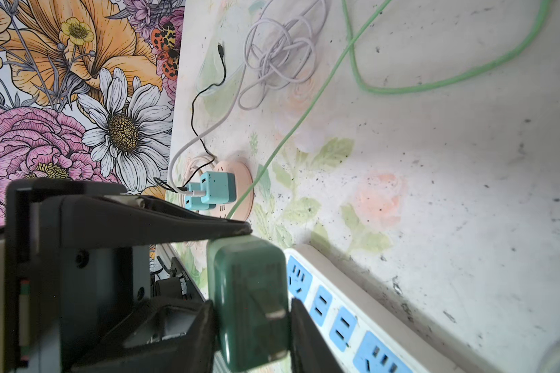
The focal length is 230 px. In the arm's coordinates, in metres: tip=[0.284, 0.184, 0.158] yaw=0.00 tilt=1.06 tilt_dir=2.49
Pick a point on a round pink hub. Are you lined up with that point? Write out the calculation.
Round pink hub: pixel (242, 175)
Where the gripper would land if it went straight down: (409, 259)
Gap right in the picture ≈ -0.214 m
Gap up in the picture ≈ 0.079 m
Picture right, in the arm's axes = (cos(yaw), sin(yaw)) = (cos(0.00), sin(0.00)) = (1.000, 0.000)
Picture up, in the arm's axes = (-sin(yaw), cos(yaw)) = (0.000, 1.000)
Move = gap right × picture right + gap up × picture up = -0.214 × (1.000, 0.000) + 0.079 × (0.000, 1.000) = (-0.214, 0.079) m
Target = tip + move = (0.284, 0.184) + (-0.214, 0.079) = (0.070, 0.263) m
Distance to move = √((-0.214)² + 0.079²) = 0.228 m
Lined up (within 0.02 m)? 0.228 ≥ 0.02, so no
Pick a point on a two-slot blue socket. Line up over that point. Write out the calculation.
Two-slot blue socket: pixel (319, 306)
Where the gripper would land if it went straight down: (409, 259)
Gap right in the picture ≈ -0.065 m
Gap up in the picture ≈ -0.049 m
Picture right, in the arm's axes = (cos(yaw), sin(yaw)) = (cos(0.00), sin(0.00)) = (1.000, 0.000)
Picture up, in the arm's axes = (-sin(yaw), cos(yaw)) = (0.000, 1.000)
Move = gap right × picture right + gap up × picture up = -0.065 × (1.000, 0.000) + (-0.049) × (0.000, 1.000) = (-0.065, -0.049) m
Target = tip + move = (0.284, 0.184) + (-0.065, -0.049) = (0.219, 0.135) m
Distance to move = √((-0.065)² + (-0.049)²) = 0.081 m
Lined up before moving (within 0.02 m)? 0.081 ≥ 0.02, so no
